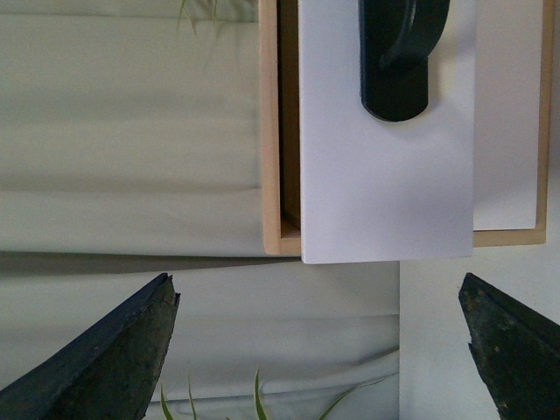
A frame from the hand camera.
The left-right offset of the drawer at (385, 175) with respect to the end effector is 3 centimeters to the right.
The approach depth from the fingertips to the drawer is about 6 centimeters.
